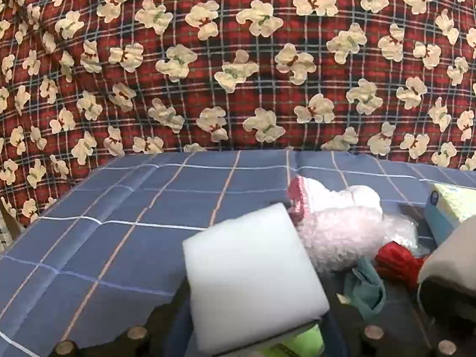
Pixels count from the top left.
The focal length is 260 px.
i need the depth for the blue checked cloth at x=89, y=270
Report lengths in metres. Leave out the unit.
0.206
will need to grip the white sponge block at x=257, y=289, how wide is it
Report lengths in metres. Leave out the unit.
0.052
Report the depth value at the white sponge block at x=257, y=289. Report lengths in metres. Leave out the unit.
0.098
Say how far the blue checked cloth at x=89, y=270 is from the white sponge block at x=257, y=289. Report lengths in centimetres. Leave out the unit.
19.2
